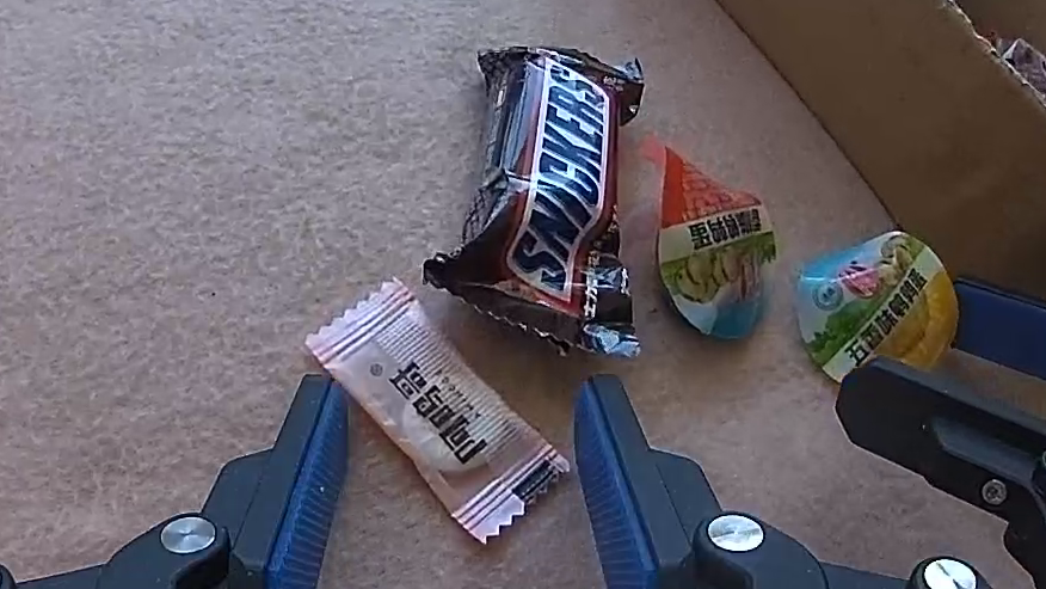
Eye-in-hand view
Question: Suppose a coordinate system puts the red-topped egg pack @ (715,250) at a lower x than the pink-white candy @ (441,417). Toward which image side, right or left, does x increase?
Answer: Left

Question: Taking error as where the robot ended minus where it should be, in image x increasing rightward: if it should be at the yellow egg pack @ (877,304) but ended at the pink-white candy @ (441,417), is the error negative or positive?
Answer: Negative

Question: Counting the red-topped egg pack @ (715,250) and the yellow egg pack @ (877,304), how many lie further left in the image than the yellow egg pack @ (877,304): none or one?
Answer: One

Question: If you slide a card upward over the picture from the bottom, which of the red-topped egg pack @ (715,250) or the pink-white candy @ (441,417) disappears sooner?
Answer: The pink-white candy

